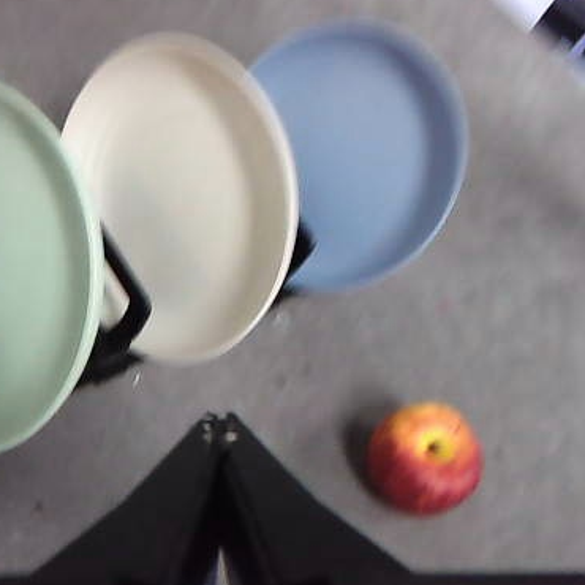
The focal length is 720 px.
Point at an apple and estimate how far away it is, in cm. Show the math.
Location: (422, 451)
Opposite edges: (373, 484), (473, 434)
Span in the image = √((473 - 373)² + (484 - 434)²) = 112 px
Actual span ≈ 7.7 cm
Distance from the camera = focal length × actual span / span in the image = 720 × 7.7 / 112 = 49.5 cm
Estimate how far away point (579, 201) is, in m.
0.768
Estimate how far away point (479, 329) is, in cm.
62.5
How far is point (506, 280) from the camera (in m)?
0.667
